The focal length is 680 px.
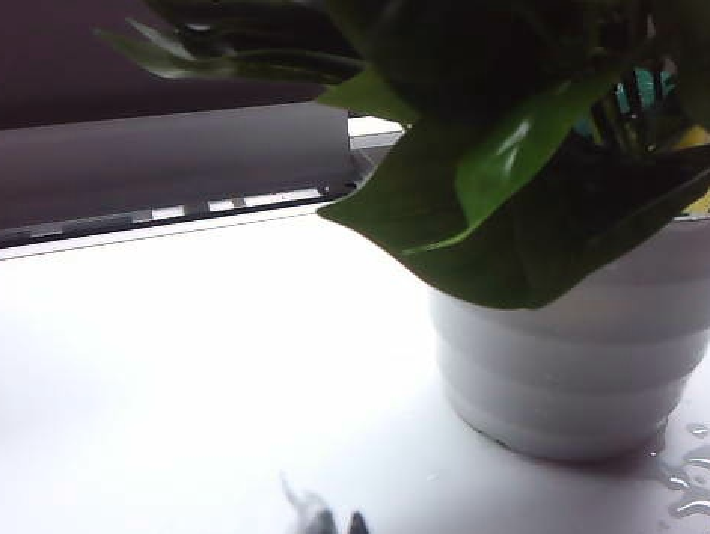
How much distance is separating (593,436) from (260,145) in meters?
0.39

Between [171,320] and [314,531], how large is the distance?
179 mm

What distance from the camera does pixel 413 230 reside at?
0.18 meters

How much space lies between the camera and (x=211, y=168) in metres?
0.58

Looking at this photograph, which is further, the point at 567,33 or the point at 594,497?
the point at 594,497

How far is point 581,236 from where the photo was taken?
148mm

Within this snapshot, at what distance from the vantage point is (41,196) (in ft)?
1.82

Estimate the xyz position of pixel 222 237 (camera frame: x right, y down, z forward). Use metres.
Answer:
(-0.096, -0.021, 0.506)

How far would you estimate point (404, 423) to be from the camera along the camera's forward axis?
13.03 inches

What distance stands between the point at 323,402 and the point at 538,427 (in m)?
0.11

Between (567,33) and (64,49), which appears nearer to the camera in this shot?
(567,33)

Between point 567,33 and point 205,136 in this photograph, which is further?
point 205,136

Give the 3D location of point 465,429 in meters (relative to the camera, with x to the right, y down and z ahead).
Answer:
(0.053, 0.078, 0.326)

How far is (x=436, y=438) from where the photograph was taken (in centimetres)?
32.2

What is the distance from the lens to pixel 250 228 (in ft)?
1.70

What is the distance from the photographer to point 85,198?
56.4 centimetres

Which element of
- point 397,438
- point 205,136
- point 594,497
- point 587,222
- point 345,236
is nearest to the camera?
point 587,222

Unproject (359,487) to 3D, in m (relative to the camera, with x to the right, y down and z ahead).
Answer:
(0.002, 0.096, 0.297)

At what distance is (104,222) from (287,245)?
0.15m

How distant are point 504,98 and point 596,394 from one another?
0.15 meters

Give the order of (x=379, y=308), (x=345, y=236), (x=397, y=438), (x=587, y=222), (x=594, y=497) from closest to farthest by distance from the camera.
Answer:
(x=587, y=222) → (x=594, y=497) → (x=397, y=438) → (x=379, y=308) → (x=345, y=236)

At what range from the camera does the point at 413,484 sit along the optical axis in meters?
0.30

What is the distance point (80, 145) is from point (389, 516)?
1.320 feet
